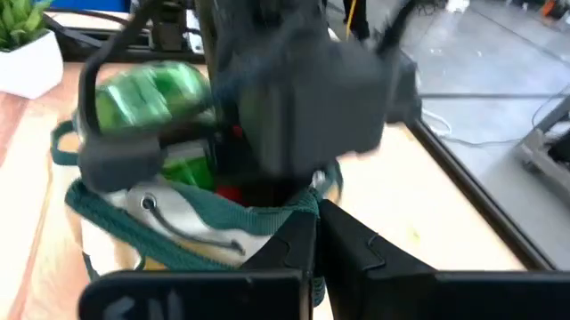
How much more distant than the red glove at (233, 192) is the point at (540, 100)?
Along the viewing axis, the point at (540, 100) lies beyond the red glove at (233, 192) by 2.8 m.
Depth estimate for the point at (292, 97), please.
Seen from the camera, the point at (292, 97) lies at a depth of 0.1 m.
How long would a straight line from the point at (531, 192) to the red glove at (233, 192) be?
distance from the point at (531, 192) to the red glove at (233, 192) is roughly 2.3 m
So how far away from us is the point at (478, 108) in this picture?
The scene depth at the point at (478, 108) is 2.5 m.
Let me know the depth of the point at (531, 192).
As far as I can tell, the point at (531, 192) is 1.8 m from the camera.
